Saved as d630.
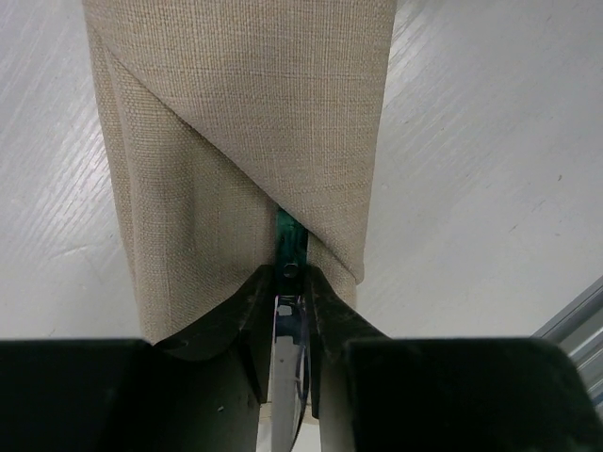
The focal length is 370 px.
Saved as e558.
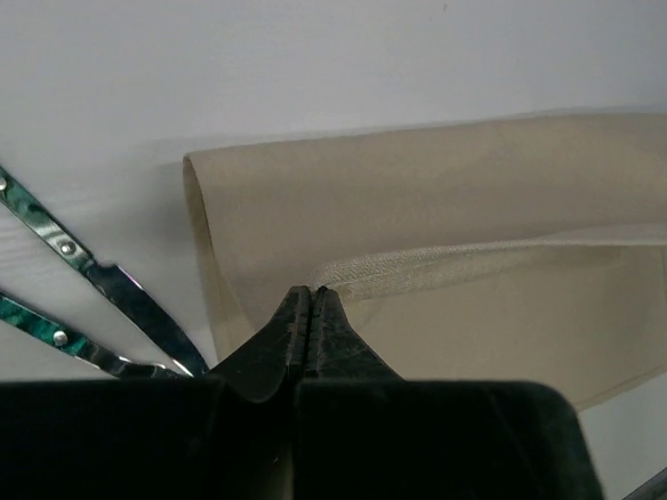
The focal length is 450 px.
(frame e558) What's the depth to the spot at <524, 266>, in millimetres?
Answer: ~383 millimeters
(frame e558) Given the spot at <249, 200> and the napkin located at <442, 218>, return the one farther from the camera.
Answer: the napkin located at <442, 218>
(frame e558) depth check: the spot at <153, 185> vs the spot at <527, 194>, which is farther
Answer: the spot at <527, 194>
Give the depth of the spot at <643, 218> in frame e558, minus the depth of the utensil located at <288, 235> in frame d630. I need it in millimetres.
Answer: 281 millimeters
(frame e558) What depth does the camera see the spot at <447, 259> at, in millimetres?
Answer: ~334 millimeters
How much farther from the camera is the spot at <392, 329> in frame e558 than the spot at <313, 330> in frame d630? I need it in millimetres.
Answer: 241 millimeters
